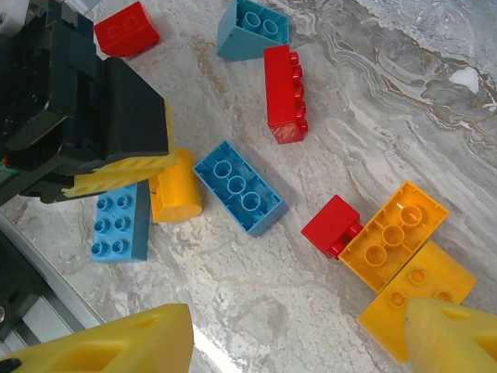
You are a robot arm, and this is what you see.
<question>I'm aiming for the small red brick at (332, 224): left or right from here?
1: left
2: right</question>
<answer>2</answer>
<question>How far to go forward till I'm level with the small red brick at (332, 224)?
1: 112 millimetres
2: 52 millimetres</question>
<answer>1</answer>
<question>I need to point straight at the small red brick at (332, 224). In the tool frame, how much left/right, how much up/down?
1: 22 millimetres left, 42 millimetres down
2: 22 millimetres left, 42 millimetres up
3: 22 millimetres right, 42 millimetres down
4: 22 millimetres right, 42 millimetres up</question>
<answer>3</answer>
